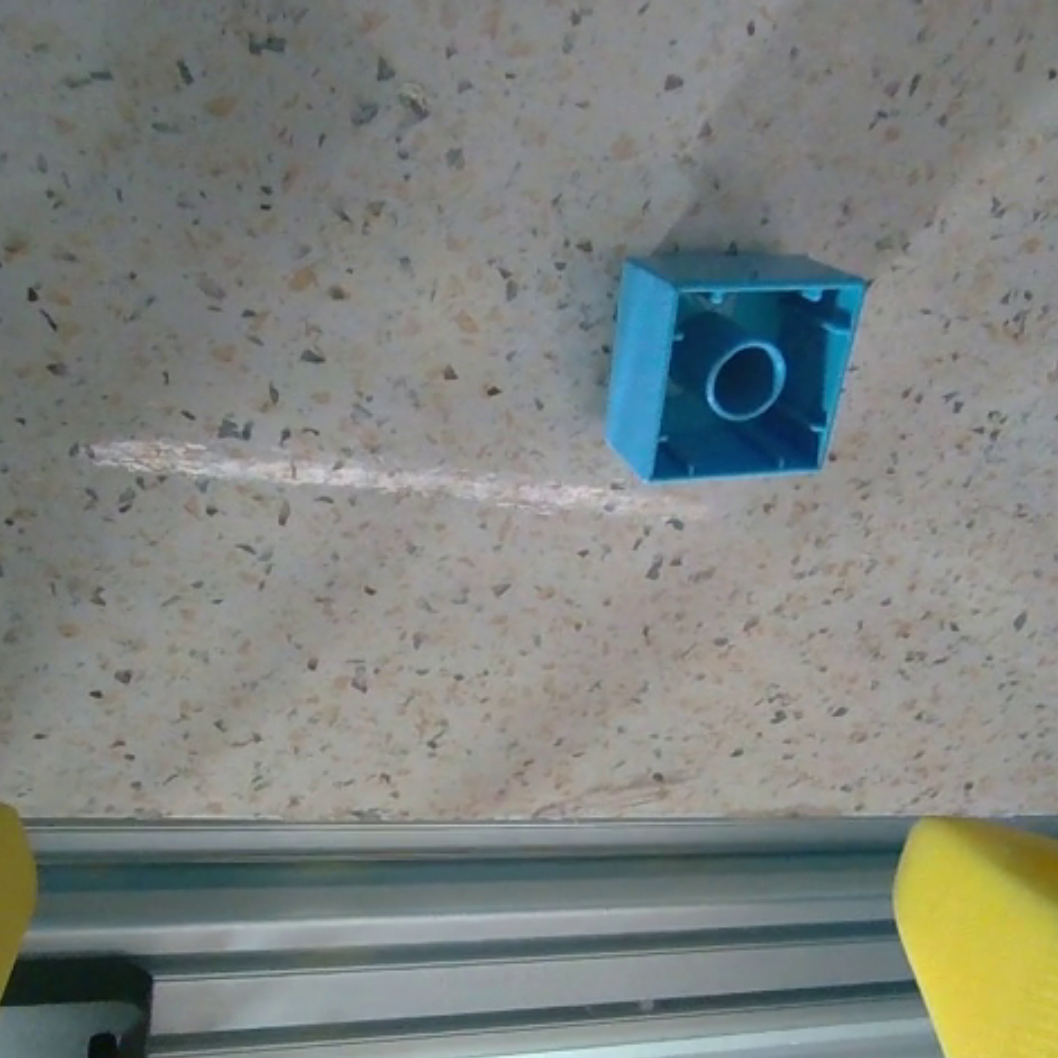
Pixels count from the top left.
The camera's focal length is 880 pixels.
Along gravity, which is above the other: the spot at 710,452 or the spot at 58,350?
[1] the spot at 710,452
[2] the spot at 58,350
[1] the spot at 710,452
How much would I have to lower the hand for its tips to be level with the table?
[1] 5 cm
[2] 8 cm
[2] 8 cm
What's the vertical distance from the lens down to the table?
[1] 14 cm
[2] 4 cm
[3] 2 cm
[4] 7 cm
[1] 14 cm
